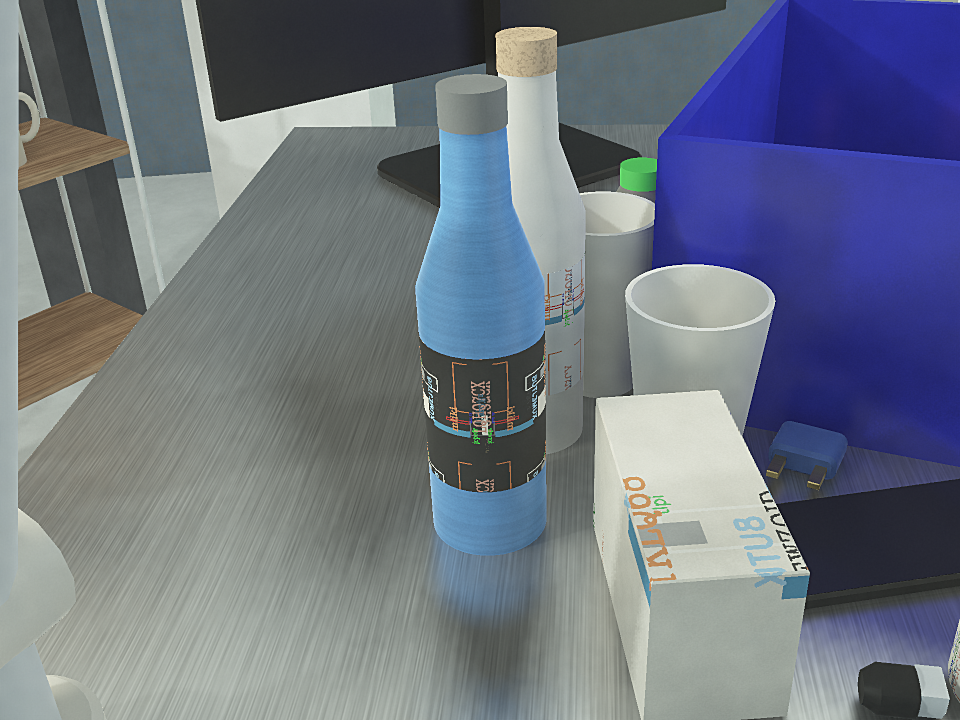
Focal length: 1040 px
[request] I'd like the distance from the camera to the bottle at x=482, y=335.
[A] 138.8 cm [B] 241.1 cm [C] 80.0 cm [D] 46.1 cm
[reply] [D] 46.1 cm
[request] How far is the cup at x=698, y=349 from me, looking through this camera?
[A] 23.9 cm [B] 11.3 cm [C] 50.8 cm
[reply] [C] 50.8 cm
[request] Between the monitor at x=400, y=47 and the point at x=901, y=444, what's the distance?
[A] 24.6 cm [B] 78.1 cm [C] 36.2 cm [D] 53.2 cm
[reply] [D] 53.2 cm
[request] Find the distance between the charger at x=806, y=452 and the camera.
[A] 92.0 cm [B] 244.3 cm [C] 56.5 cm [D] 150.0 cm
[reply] [C] 56.5 cm
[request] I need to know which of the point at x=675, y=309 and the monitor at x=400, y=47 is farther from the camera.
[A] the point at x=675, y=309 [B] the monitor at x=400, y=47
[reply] [B] the monitor at x=400, y=47
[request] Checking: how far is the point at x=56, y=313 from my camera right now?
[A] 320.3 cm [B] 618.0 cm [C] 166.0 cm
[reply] [C] 166.0 cm
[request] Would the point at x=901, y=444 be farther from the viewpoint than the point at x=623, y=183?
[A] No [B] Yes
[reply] [A] No
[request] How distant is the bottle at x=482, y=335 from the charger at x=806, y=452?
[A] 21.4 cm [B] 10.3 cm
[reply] [A] 21.4 cm
